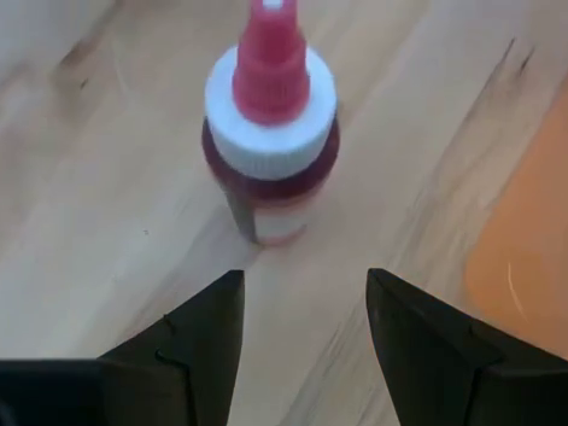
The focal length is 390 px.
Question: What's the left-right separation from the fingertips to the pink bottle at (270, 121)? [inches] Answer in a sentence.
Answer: The TCP must translate sideways to align with the pink bottle at (270, 121), by 0.4 inches to the left.

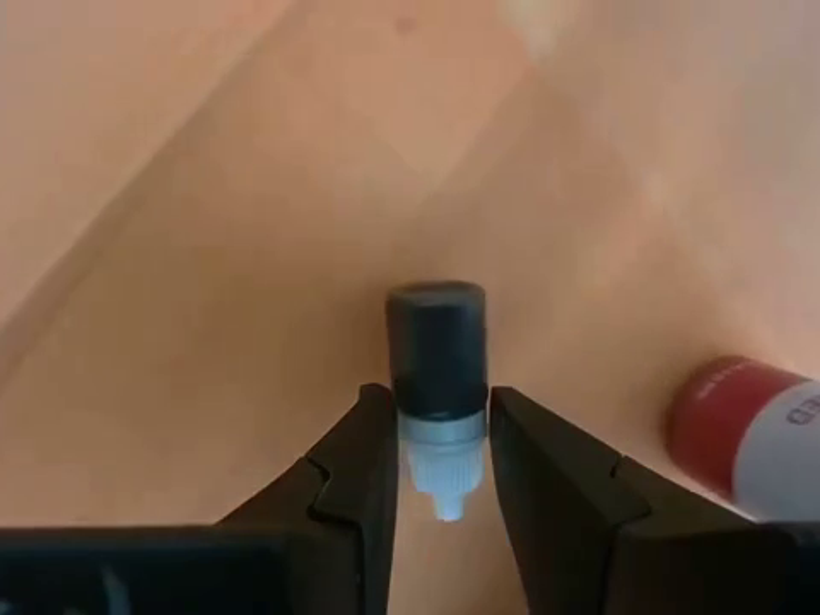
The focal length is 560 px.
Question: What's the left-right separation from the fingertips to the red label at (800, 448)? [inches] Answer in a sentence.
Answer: The TCP must translate sideways to align with the red label at (800, 448), by 2.6 inches to the right.

